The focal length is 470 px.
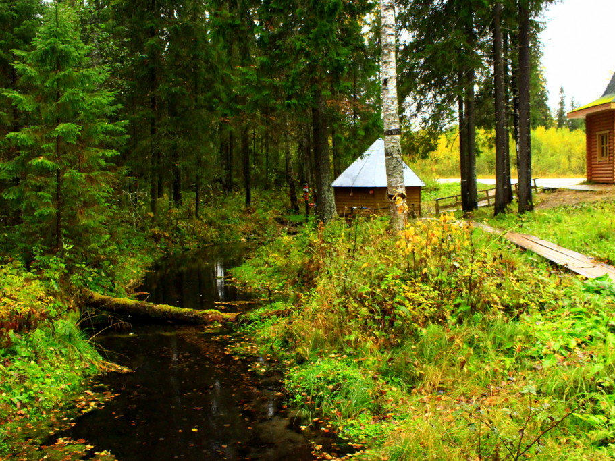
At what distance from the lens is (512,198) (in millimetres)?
21984

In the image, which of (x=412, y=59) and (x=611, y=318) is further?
(x=412, y=59)

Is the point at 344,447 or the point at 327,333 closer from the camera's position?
the point at 344,447

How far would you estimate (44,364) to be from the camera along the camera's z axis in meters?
6.32

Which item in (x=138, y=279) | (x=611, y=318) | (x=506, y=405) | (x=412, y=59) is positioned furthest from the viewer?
(x=412, y=59)

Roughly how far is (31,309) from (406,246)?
18.3ft

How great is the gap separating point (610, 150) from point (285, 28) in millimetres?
16028

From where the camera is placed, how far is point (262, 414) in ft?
18.6

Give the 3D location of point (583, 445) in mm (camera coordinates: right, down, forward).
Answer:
(2216, 1728, 3761)

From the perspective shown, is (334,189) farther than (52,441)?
Yes

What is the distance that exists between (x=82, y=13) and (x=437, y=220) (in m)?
14.6

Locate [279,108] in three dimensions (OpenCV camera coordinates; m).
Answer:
(-0.89, -3.82, 14.72)

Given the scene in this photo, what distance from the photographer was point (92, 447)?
491 centimetres

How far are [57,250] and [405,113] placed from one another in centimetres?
1516

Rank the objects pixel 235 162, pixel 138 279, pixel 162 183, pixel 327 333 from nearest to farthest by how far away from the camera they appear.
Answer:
pixel 327 333, pixel 138 279, pixel 162 183, pixel 235 162

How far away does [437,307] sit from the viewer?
6.24 meters

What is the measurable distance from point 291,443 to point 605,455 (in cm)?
288

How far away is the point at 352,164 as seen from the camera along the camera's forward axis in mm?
24517

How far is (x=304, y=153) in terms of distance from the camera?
21.0m

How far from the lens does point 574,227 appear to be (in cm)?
1153

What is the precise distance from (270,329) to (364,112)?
32.8 feet

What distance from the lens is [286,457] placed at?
4.71 meters

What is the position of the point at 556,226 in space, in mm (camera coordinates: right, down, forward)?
(6486, -105, 12208)
